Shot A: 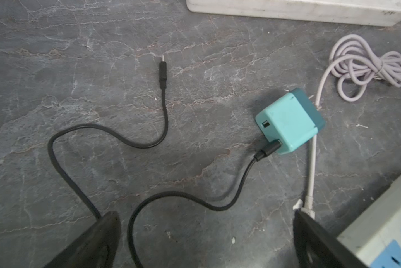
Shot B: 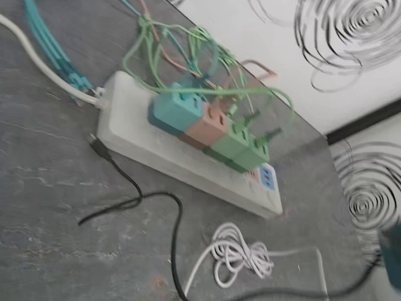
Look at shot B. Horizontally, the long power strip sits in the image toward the left.
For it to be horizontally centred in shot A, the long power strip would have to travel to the left.
